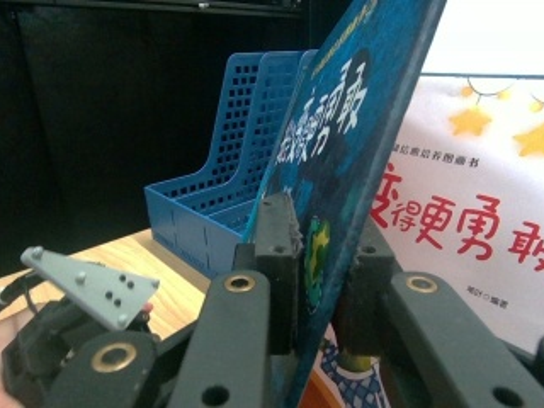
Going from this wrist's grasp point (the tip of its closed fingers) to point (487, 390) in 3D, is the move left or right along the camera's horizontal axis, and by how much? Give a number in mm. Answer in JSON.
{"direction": "right", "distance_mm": 18}

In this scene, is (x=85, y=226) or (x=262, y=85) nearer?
(x=262, y=85)

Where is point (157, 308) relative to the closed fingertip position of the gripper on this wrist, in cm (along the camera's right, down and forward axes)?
(-14.4, 11.6, 32.1)

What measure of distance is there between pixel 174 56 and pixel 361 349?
1345mm

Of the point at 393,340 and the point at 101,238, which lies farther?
the point at 101,238

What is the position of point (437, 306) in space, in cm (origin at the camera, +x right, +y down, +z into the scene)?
(2.9, 1.8, 6.5)

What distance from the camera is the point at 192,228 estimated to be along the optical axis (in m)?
0.482

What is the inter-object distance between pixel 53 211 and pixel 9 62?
435 millimetres

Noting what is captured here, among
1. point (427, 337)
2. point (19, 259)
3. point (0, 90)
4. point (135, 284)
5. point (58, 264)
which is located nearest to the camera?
point (427, 337)

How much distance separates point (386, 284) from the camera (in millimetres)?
76

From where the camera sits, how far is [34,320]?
0.796 feet

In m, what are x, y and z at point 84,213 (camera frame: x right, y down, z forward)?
(-0.611, 0.030, 1.205)

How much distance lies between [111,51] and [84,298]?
3.734 feet

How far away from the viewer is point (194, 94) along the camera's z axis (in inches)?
52.64

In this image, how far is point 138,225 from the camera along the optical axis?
134.0cm

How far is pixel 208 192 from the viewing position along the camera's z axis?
560mm

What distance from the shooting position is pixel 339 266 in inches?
3.00

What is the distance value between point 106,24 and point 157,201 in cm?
86.4

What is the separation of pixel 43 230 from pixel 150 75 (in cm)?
59.7

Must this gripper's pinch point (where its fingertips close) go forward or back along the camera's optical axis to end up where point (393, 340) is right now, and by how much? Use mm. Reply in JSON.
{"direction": "back", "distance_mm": 42}

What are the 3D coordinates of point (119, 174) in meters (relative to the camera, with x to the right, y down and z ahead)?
(-0.511, -0.100, 1.247)

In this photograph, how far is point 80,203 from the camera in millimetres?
1192

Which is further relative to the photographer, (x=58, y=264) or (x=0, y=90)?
(x=0, y=90)

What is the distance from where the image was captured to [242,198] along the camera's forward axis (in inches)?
23.30

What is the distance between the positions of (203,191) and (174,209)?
6.3 centimetres

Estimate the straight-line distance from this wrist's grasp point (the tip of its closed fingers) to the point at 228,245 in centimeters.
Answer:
32.1

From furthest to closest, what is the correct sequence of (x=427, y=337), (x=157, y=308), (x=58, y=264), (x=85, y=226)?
1. (x=85, y=226)
2. (x=157, y=308)
3. (x=58, y=264)
4. (x=427, y=337)
